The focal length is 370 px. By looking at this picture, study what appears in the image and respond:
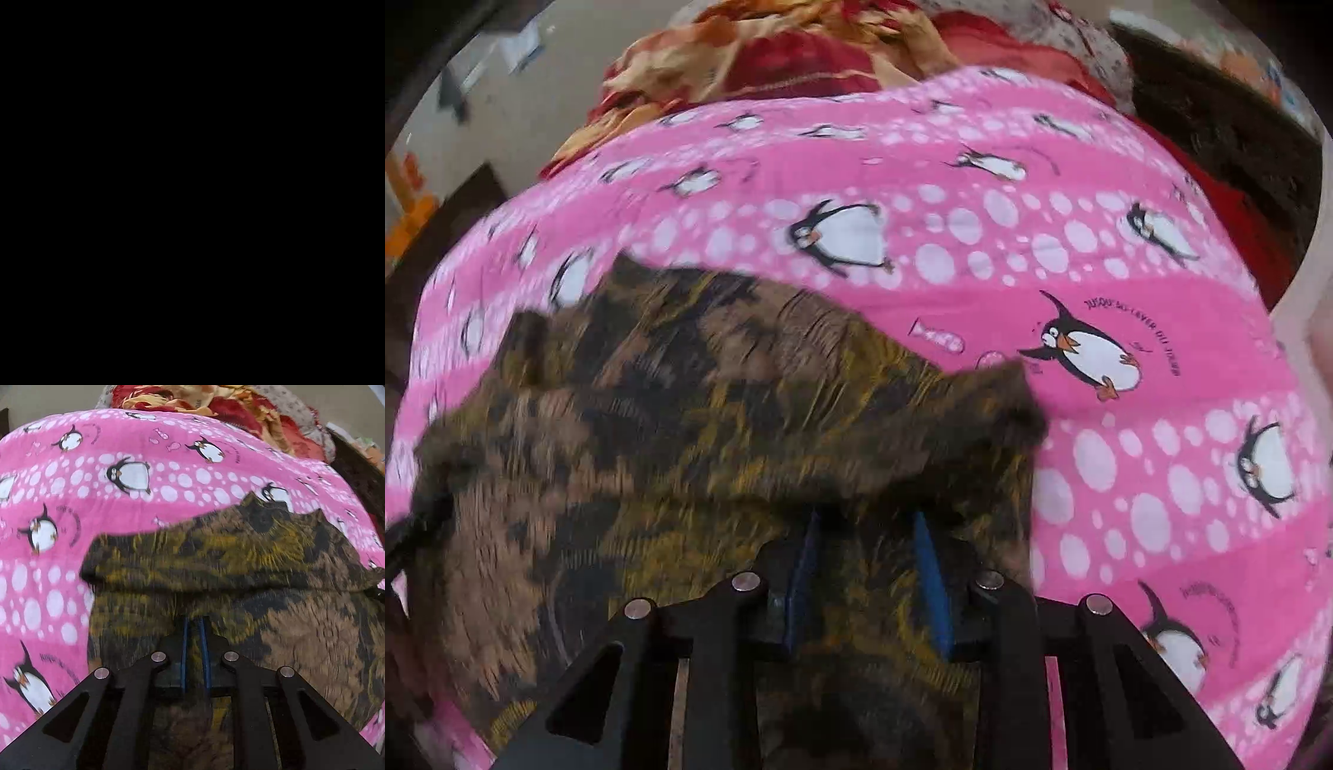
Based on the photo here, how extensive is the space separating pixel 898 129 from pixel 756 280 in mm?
187

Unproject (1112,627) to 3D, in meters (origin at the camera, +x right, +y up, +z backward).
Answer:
(0.055, -0.046, -0.057)

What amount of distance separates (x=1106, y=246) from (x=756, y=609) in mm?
217

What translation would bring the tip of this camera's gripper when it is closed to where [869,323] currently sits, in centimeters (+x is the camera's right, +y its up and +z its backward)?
(0.2, 7.5, -1.8)

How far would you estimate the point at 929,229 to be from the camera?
6.60 inches

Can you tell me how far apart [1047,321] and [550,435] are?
9.60 inches

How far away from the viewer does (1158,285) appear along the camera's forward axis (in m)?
0.134

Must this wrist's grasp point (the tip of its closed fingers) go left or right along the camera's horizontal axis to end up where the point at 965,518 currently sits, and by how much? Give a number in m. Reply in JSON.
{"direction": "right", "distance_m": 0.032}

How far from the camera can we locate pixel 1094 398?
130 mm

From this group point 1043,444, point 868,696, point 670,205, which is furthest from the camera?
point 670,205

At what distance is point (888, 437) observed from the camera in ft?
0.385

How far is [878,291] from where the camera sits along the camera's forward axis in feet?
0.534

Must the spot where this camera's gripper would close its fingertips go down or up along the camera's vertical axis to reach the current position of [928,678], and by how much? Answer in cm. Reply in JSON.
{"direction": "down", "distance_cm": 4.0}

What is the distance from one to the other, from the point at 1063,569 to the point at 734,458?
12.5cm

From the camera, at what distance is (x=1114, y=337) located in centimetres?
13.5

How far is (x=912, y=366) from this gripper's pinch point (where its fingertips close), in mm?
59

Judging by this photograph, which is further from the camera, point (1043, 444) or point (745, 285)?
point (745, 285)

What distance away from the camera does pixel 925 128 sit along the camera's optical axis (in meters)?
0.215

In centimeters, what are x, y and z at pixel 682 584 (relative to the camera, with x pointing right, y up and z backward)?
(-6.0, -5.5, -10.2)

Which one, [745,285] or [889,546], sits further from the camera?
[745,285]

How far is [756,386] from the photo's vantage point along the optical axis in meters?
0.135

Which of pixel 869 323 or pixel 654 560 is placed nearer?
pixel 654 560

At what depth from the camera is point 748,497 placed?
0.372 ft

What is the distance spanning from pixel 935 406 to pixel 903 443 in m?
0.018

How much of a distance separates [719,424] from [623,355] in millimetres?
71

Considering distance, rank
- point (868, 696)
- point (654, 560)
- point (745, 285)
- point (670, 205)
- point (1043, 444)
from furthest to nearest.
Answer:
point (670, 205), point (745, 285), point (1043, 444), point (654, 560), point (868, 696)

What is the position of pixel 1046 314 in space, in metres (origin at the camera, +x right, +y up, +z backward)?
(0.084, 0.048, -0.148)
